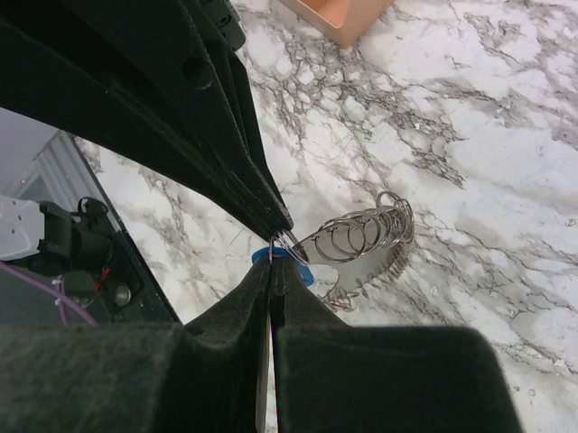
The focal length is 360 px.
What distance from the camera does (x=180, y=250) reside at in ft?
1.69

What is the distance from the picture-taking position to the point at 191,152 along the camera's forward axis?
116 mm

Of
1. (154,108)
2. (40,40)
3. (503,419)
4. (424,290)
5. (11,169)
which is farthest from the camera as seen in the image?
(11,169)

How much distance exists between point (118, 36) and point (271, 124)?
1.404ft

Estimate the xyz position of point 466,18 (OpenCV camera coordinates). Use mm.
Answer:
(213, -243, 426)

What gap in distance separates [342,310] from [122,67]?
361mm

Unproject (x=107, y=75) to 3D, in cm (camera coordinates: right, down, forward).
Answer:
(-4.7, -3.7, 9.1)

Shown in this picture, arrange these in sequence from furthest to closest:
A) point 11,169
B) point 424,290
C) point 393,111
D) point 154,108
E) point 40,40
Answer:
point 11,169
point 393,111
point 424,290
point 154,108
point 40,40

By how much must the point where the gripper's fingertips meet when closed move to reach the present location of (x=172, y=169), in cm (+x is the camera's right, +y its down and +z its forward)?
(-3.2, -3.4, -3.2)

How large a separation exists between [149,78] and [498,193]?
38.0 cm

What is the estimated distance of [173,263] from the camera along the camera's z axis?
1.684ft

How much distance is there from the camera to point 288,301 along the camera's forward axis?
0.09m

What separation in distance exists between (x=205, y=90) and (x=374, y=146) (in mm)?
361

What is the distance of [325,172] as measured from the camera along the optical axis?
45.3cm

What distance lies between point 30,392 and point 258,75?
0.55 metres

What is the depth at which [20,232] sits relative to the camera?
1.289ft

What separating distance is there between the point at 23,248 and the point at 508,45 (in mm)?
603

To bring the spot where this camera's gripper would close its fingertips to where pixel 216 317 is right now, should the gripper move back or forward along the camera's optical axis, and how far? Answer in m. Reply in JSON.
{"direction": "back", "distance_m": 0.067}

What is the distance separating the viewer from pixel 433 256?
0.38 meters

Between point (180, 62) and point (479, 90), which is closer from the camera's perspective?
point (180, 62)

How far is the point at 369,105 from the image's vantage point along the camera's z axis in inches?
17.71

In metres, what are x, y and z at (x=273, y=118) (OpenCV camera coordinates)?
(-0.025, -0.140, 0.501)

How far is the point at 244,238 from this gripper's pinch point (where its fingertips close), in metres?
0.33

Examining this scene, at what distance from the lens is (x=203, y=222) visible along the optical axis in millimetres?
509

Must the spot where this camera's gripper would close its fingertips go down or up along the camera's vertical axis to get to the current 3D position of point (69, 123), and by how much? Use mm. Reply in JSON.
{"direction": "up", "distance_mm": 44}

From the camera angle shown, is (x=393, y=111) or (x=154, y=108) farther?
(x=393, y=111)

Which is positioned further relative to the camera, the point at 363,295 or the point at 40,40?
the point at 363,295
